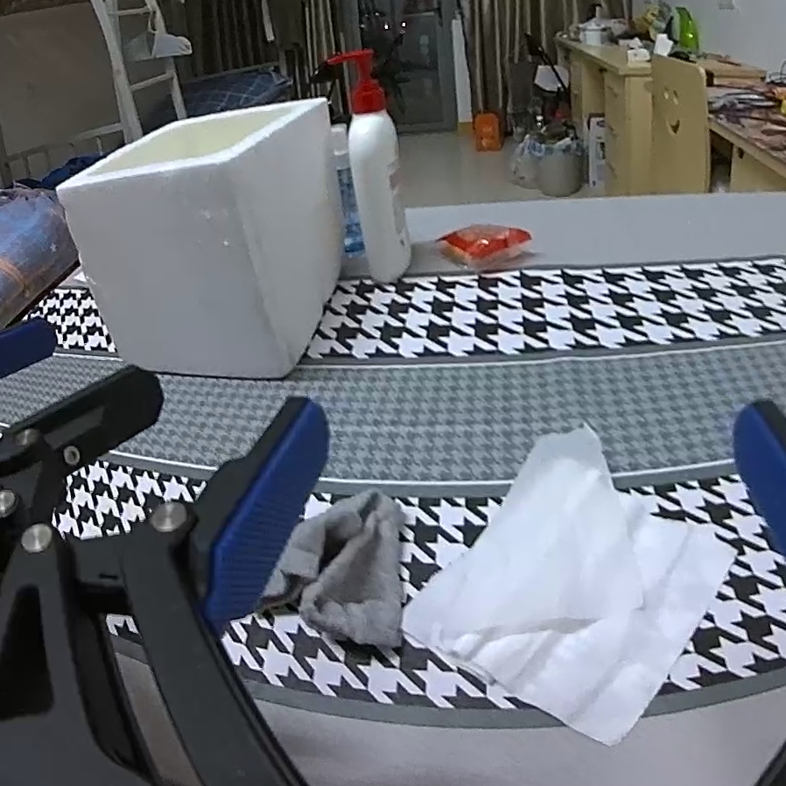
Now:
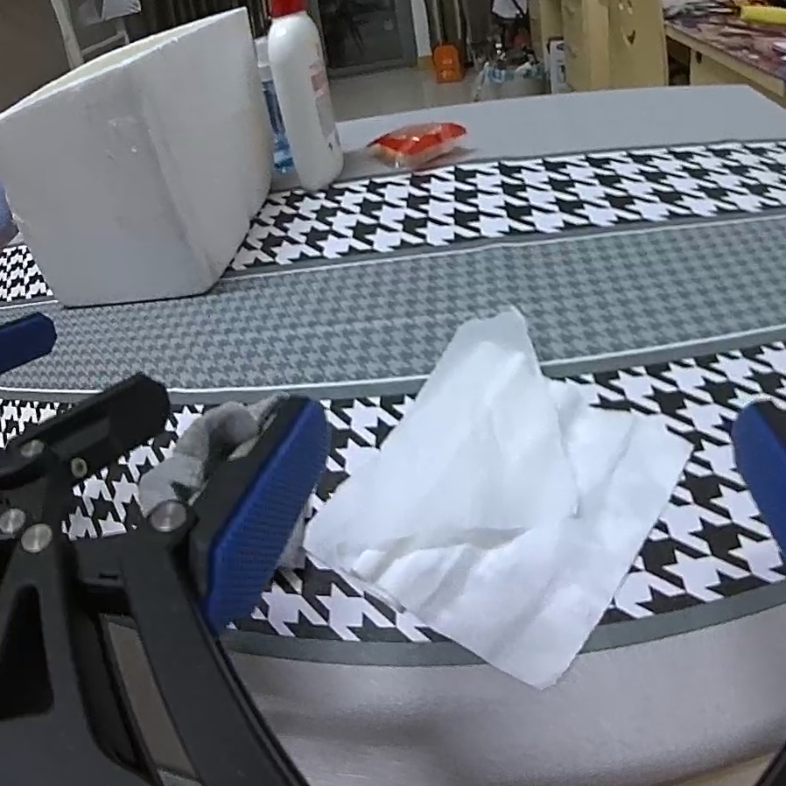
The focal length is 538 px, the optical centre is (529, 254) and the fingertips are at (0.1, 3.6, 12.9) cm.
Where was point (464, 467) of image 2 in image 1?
[551, 568]
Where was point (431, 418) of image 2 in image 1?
[520, 524]
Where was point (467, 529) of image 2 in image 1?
[553, 618]
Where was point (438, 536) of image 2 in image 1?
[527, 623]
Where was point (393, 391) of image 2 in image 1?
[477, 493]
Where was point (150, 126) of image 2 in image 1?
[243, 222]
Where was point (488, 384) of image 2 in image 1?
[569, 496]
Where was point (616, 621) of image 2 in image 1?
[670, 692]
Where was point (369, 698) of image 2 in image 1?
[461, 755]
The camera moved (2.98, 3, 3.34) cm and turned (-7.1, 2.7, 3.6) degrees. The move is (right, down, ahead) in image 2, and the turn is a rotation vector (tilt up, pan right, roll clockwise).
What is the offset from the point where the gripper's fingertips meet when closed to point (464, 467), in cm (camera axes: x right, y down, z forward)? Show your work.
Same point in image 1: (551, 568)
Lens distortion: too large to triangulate
Depth ≈ 18.0 cm
Right of the camera ≈ -2.3 cm
Down from the camera ≈ 7.6 cm
Offset = (right, down, depth) - fingertips = (-2.3, 7.6, 18.0) - (0.1, 3.6, 12.9) = (-2.4, 4.0, 5.1) cm
If I closed now, would that point be between the fingertips? no
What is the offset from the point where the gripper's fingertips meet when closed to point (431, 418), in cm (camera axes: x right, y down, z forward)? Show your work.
Same point in image 1: (520, 524)
Lens distortion: large, but it mostly cancels out here
Without the rotation = (520, 524) rotated by (7.1, -2.7, -3.6) degrees = (510, 446)
Disparity in x = 510 - 431 = 79 px
Pixels from centre = 510 - 529 = -19 px
Depth = (focal length · move right - pixels from centre · move ahead) / disparity = (538 · 2.98 - (-19) · 3.34) / 79 = (1603.24 - (-63.46)) / 79 = 1666.7 / 79 = 21.1 cm
Right of the camera ≈ -4.0 cm
Down from the camera ≈ 6.7 cm
Offset = (right, down, depth) - fingertips = (-4.0, 6.7, 21.1) - (0.1, 3.6, 12.9) = (-4.1, 3.1, 8.2) cm
If I closed now, would that point be between the fingertips? no
